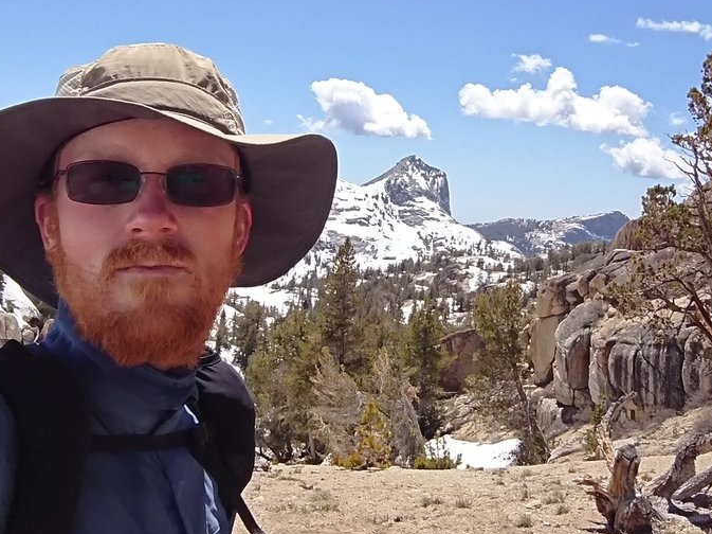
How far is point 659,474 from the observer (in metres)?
9.22

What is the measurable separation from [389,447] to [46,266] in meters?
16.3

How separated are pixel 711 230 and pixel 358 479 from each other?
8.60 meters

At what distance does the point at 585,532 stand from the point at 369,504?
2922 millimetres

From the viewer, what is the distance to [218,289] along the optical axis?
1.39m

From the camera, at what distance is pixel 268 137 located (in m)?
1.52

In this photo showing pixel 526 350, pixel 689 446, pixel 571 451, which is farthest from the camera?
pixel 526 350

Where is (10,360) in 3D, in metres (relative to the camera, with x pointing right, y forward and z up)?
(-0.53, 1.06, -0.14)

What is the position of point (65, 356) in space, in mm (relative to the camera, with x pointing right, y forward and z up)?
(-519, 1222, -159)

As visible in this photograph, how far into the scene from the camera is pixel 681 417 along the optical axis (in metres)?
18.2

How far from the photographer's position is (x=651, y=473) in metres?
9.34

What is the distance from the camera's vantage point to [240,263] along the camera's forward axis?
156cm

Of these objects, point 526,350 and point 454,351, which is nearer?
point 526,350

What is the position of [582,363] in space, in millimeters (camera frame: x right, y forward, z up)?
(8468, 25248, -3607)

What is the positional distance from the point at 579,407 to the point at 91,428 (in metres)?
26.5

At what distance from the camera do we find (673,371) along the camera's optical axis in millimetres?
19955

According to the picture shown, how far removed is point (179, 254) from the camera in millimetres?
1296

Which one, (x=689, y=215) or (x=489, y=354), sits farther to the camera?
(x=489, y=354)

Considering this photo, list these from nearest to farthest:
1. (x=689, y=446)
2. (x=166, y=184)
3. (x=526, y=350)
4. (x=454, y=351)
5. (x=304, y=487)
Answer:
(x=166, y=184), (x=689, y=446), (x=304, y=487), (x=526, y=350), (x=454, y=351)

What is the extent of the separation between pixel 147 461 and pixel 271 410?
25.3m

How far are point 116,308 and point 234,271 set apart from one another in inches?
12.6

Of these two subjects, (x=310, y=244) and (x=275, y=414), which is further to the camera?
(x=275, y=414)

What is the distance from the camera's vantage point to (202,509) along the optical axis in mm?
1270
